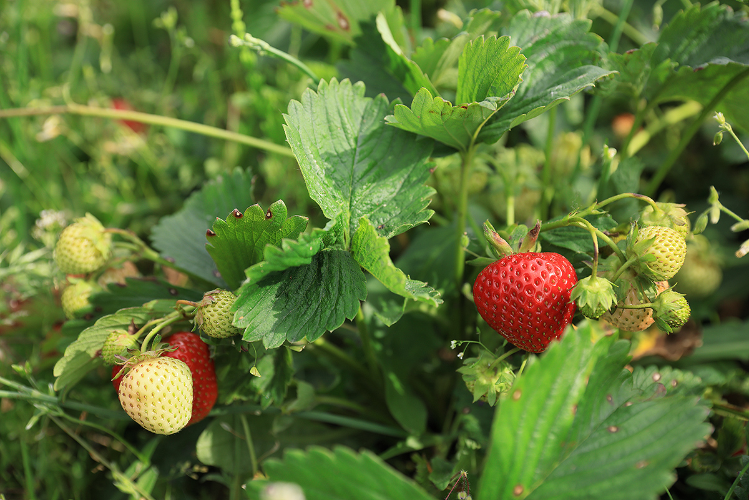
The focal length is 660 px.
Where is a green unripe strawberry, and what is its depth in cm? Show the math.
Location: (158, 394)
Edge pixels: (142, 360), (175, 432)
Apparent size = √((175 - 142)² + (432 - 360)²) = 79 px
Physical size ≈ 2.4 cm
Distance from the camera = focal length · physical size / apparent size = 660 · 2.4 / 79 = 20.1 cm
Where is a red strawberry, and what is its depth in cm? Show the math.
Location: (196, 368)
Edge pixels: (166, 339), (215, 402)
Apparent size = √((215 - 166)² + (402 - 339)²) = 80 px
Physical size ≈ 2.7 cm
Distance from the camera = focal length · physical size / apparent size = 660 · 2.7 / 80 = 22.3 cm
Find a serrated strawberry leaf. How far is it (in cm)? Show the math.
Location: (359, 160)
Edge pixels: (303, 94), (416, 224)
Apparent size = √((416 - 303)² + (224 - 94)²) = 172 px
Physical size ≈ 5.9 cm
Distance from the camera = focal length · physical size / apparent size = 660 · 5.9 / 172 = 22.6 cm
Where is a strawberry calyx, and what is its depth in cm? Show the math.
Location: (136, 360)
Edge pixels: (112, 372), (173, 349)
Apparent size = √((173 - 112)² + (372 - 349)²) = 65 px
Physical size ≈ 2.0 cm
Distance from the camera = focal length · physical size / apparent size = 660 · 2.0 / 65 = 20.3 cm
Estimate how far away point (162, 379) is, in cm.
20.0
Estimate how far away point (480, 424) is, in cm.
24.9
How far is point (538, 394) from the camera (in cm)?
18.3
